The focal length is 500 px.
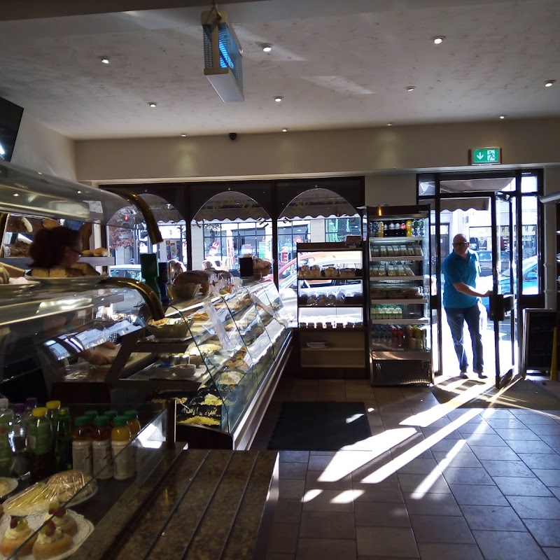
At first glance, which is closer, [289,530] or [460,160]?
[289,530]

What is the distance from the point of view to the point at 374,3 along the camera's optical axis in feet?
10.3

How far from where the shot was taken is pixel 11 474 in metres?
1.98

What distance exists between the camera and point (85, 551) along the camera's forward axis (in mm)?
1495

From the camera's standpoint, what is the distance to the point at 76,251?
1.69m

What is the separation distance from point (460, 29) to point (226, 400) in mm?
3345

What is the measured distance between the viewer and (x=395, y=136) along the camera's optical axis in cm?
681

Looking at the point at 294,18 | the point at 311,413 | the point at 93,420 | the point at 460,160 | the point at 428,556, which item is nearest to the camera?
the point at 93,420

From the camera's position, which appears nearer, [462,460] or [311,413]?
[462,460]

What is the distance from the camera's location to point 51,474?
2018mm

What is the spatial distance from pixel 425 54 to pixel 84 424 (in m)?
4.08

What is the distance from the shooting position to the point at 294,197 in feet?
24.7

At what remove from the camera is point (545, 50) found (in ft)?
14.2

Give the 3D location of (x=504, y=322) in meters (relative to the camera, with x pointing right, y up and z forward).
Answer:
(3.42, -0.65, 7.56)

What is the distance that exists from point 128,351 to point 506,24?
12.1 ft

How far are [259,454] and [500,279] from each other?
5.88 m

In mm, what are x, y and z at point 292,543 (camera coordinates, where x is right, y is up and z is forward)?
(79, -1617, 3043)

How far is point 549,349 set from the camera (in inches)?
269

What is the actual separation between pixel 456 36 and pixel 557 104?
2.68m

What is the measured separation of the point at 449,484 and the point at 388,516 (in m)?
0.71

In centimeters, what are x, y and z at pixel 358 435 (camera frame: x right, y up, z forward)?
(76, -151, 482)

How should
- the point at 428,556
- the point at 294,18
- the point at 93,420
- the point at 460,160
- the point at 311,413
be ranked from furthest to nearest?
1. the point at 460,160
2. the point at 311,413
3. the point at 294,18
4. the point at 428,556
5. the point at 93,420

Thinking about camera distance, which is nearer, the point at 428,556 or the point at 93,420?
the point at 93,420
